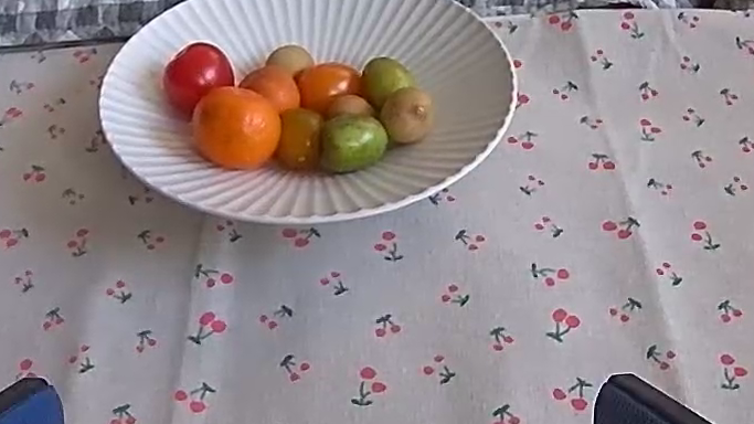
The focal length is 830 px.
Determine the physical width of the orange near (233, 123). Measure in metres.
0.042 metres
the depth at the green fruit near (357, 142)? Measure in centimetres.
39.3 centimetres
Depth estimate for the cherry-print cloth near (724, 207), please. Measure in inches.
15.1 inches
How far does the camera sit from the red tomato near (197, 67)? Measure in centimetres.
42.2 centimetres
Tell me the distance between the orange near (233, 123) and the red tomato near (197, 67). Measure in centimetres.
5.0 centimetres
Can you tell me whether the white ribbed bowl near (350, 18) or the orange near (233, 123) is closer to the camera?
The orange
